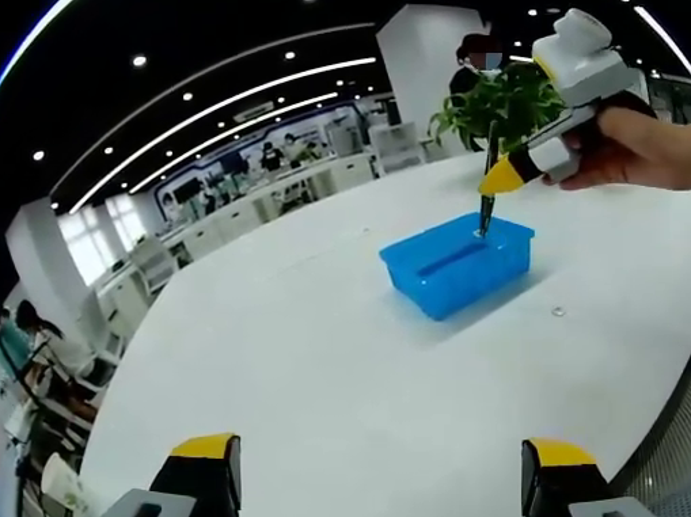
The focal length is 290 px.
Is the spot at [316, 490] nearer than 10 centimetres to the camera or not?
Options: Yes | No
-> No
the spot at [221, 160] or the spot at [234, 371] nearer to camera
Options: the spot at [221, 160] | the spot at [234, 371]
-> the spot at [234, 371]
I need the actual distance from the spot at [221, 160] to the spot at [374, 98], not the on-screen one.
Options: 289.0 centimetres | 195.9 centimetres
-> 289.0 centimetres
